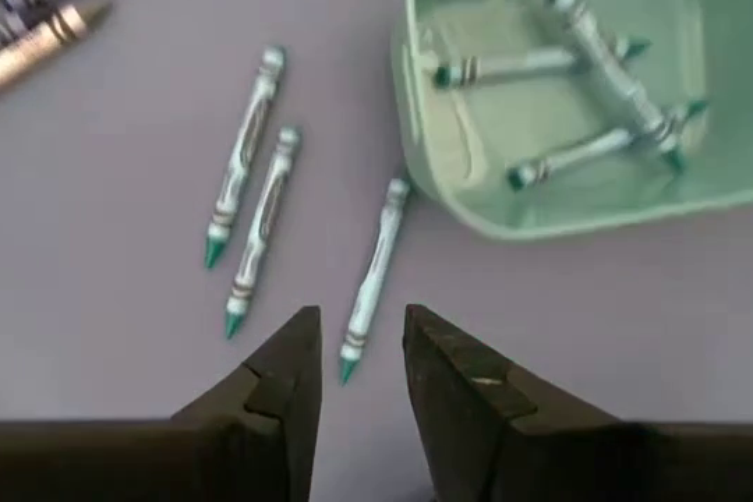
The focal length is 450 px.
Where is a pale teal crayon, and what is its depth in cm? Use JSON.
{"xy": [399, 187], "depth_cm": 19.3}
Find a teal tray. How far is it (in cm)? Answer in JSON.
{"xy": [473, 130], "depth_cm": 19.1}
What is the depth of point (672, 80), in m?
0.195
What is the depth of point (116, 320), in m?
0.189
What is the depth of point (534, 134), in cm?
19.3
